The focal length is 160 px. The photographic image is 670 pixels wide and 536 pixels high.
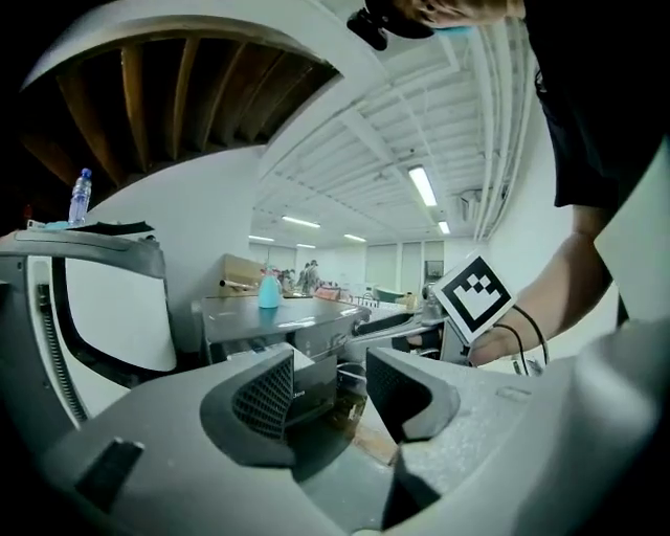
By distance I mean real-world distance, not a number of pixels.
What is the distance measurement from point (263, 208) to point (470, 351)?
486.1cm

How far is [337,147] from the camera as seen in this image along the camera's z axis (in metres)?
1.838

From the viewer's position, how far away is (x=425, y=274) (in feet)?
16.422

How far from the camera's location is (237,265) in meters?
1.530

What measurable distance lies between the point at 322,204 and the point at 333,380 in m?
3.899

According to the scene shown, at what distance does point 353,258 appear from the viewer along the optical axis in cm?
562.3

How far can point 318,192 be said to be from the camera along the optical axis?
3.154m

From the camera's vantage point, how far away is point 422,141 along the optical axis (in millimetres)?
1535

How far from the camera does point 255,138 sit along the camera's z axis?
1498mm

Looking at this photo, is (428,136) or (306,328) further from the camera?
(428,136)

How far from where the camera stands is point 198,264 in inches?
50.97

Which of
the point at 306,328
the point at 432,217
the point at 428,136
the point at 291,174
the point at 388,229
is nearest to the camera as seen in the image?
the point at 306,328

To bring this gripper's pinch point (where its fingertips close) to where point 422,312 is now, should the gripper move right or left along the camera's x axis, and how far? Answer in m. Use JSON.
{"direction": "right", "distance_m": 0.096}

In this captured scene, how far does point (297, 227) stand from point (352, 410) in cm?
514.5

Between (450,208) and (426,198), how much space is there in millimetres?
1577

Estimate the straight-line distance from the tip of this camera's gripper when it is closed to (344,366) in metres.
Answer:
0.492

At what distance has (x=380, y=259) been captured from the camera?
220.02 inches

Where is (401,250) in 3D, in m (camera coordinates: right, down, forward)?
(2.425, -0.614, 5.372)

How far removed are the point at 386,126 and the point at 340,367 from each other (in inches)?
89.62

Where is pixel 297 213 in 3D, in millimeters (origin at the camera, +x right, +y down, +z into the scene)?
(-1044, -1595, 4376)

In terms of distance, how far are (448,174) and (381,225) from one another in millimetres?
2880

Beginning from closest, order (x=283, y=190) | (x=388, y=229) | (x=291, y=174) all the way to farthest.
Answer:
(x=291, y=174), (x=283, y=190), (x=388, y=229)

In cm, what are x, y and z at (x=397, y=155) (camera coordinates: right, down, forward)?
(91.1, -161.7, 189.2)

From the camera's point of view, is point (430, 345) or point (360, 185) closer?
point (430, 345)

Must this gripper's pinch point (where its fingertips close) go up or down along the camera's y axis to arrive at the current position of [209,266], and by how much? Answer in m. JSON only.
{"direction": "up", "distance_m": 0.068}

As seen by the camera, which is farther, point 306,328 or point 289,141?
point 289,141

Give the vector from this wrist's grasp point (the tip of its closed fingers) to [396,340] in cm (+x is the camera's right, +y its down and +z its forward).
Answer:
(5.8, 2.4, 4.3)
